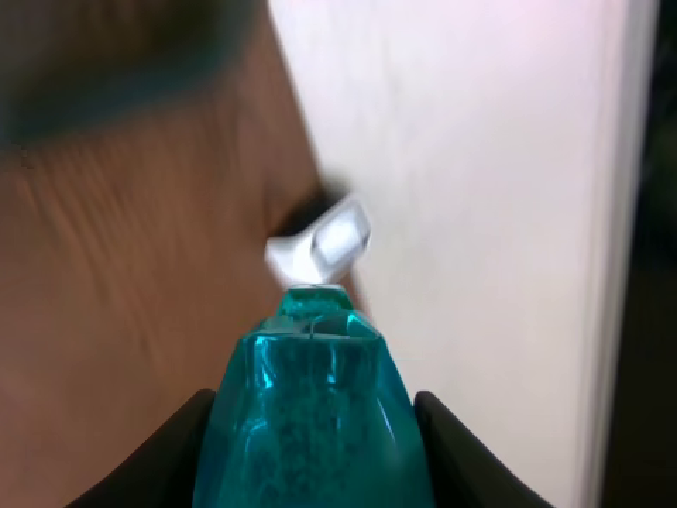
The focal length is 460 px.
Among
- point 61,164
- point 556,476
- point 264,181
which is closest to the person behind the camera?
point 61,164

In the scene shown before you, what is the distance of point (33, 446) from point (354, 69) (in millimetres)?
504

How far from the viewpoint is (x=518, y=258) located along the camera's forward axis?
576mm

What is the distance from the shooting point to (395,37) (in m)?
0.472

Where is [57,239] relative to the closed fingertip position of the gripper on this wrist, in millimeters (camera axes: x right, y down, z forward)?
(-242, -47, 293)

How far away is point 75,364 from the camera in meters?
0.420

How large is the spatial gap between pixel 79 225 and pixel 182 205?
110mm

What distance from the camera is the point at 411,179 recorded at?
0.583 meters

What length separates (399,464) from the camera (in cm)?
8.4

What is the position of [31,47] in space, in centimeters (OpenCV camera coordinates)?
(-24.6, -16.6, 34.8)

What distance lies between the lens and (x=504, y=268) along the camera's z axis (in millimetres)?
596

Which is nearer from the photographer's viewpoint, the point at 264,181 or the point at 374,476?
the point at 374,476

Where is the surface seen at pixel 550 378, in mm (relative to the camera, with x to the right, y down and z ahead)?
(306, 181, 682)

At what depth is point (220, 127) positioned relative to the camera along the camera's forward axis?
50.7cm

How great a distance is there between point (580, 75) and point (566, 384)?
44.3cm

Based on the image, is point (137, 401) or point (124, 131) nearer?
point (124, 131)

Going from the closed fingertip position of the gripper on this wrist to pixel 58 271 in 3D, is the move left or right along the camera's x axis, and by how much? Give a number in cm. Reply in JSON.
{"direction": "left", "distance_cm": 24.4}

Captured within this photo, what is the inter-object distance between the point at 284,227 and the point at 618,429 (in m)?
0.679

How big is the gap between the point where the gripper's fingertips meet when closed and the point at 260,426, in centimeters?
1.3

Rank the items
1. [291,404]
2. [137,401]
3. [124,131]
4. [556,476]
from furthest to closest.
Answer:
[556,476] > [137,401] > [124,131] > [291,404]

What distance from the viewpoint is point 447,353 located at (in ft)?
2.532

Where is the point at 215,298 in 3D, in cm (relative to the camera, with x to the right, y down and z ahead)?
(-14.9, 5.3, 54.3)

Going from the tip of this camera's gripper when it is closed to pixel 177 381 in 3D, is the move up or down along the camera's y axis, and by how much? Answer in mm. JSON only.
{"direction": "down", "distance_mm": 114}

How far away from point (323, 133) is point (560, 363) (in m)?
0.453

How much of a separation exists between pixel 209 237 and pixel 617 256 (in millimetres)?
459

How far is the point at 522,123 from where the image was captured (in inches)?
18.35

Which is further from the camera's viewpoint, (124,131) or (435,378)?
(435,378)
